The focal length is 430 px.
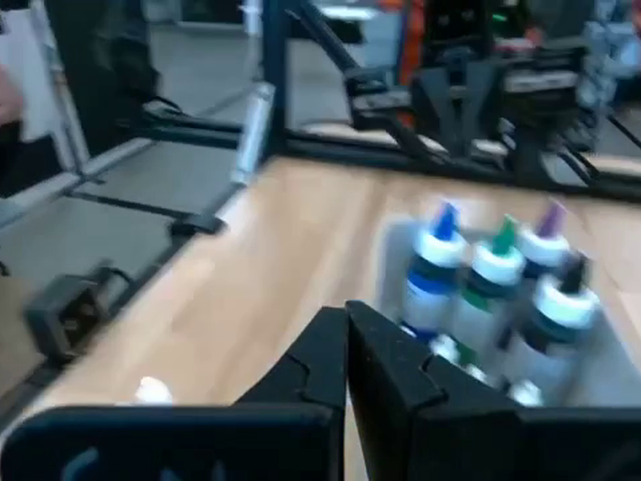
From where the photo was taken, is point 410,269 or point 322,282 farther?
point 322,282

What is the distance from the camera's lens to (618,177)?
60.8 centimetres

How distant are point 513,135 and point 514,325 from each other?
386 mm

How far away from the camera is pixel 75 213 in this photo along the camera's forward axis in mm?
2055

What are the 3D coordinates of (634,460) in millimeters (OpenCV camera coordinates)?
(27, 19, 37)

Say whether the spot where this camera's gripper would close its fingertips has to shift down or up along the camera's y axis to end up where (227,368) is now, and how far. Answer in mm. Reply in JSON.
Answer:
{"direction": "down", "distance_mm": 74}

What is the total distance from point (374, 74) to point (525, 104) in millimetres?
124

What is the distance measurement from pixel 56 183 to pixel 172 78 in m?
1.667

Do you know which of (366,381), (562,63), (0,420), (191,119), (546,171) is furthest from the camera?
(191,119)

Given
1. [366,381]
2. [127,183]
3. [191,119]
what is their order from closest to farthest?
[366,381]
[191,119]
[127,183]

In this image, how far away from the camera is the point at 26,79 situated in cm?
200.6

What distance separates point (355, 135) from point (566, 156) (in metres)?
0.299

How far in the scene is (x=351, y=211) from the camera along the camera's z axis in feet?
1.727

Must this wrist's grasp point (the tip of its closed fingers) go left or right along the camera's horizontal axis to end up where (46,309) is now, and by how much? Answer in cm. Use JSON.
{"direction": "left", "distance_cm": 19.0}

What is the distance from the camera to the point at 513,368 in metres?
0.279

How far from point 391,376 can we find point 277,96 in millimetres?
604

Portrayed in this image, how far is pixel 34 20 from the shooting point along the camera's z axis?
6.535 ft

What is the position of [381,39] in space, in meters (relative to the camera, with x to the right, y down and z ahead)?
(0.331, -1.101, 2.389)

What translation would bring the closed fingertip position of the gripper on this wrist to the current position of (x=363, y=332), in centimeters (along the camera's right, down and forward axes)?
(0.2, -0.1, -2.3)

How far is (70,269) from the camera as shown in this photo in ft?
5.496

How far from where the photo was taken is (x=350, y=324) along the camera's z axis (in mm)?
91

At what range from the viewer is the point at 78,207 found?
2.095 meters

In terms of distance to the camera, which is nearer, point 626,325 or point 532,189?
point 626,325

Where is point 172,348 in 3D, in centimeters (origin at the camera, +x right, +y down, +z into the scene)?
(-11.3, 8.2, 32.7)

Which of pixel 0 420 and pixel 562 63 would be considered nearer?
pixel 0 420

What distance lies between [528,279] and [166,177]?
239.8 centimetres

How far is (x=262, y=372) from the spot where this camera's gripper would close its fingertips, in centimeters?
22.3
